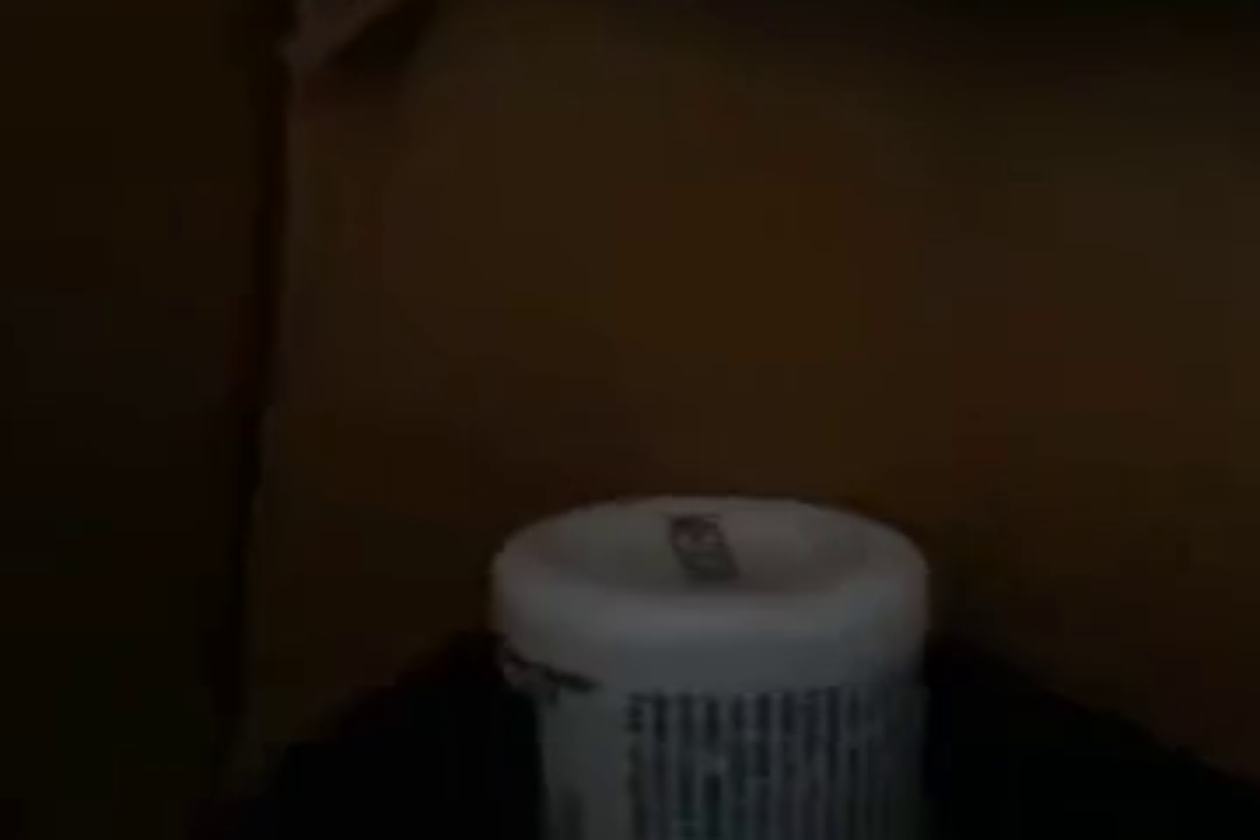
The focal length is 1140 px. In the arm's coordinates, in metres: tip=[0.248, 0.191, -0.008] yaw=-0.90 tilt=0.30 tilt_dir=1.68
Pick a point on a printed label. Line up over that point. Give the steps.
Printed label: at (712, 764)
Going straight down, the gripper lands at: (729, 683)
Offset right in the image ≈ 0.003 m
Offset up in the image ≈ 0.003 m
Image right, in the arm's axes = (cos(yaw), sin(yaw)) = (cos(-0.90), sin(-0.90)) = (0.622, -0.783)
Image up, in the arm's axes = (-sin(yaw), cos(yaw)) = (0.783, 0.622)
Move = offset right · image right + offset up · image up = 0.003 · (0.622, -0.783) + 0.003 · (0.783, 0.622) = (0.004, 0.000) m
New position = tip + move = (0.248, 0.191) + (0.004, 0.000) = (0.252, 0.191) m
Length of the move = √(0.004² + 0.000²) = 0.004 m
Lined up before moving (within 0.02 m)? 0.004 < 0.02, so yes
